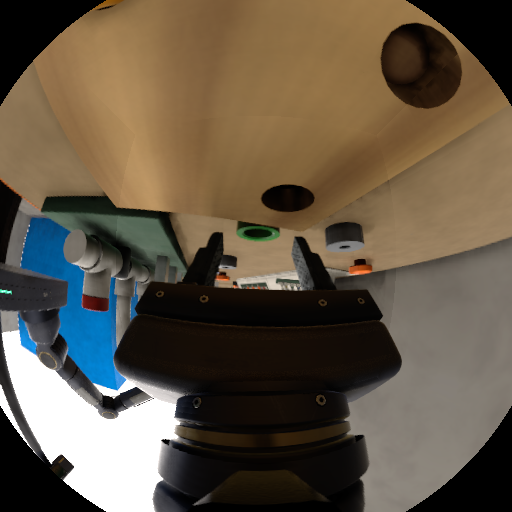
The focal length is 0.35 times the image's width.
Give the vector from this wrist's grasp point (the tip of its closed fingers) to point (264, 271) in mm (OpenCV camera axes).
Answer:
(21, 53, 316)

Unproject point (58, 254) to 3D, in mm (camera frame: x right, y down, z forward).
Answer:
(-3252, -25, 1633)

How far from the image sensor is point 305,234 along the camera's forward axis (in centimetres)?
19.1

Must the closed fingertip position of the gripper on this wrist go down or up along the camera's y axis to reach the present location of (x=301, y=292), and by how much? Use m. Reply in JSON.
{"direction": "down", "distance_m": 0.028}

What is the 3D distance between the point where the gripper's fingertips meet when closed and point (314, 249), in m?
0.12

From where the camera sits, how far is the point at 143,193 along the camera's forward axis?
77 millimetres

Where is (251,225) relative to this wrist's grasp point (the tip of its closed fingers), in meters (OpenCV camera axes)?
(-0.006, -0.013, -0.022)

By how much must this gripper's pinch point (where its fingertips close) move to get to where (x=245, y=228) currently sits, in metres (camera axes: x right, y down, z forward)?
(-0.011, -0.011, -0.018)

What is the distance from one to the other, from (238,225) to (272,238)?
36 mm

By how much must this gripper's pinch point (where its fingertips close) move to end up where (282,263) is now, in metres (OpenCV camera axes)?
(0.051, 0.027, 0.195)

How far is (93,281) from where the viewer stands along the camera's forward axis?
0.13 metres

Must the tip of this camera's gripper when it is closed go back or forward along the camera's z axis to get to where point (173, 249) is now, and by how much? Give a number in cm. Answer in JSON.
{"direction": "forward", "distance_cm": 4.6}

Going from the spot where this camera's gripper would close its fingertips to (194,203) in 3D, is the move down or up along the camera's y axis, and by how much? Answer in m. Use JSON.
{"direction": "up", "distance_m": 0.017}

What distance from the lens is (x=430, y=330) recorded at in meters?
0.24

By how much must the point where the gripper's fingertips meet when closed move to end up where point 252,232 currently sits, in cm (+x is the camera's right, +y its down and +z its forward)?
(-0.6, -1.1, 0.9)

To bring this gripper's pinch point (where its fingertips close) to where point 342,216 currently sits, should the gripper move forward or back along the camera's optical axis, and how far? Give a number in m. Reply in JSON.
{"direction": "back", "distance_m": 0.023}

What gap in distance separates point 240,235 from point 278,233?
3.5 centimetres

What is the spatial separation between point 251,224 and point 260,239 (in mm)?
34

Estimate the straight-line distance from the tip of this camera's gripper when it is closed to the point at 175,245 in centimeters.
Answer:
11.7

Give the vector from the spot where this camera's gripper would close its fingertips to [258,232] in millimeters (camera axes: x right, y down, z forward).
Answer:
(0, -11, 10)
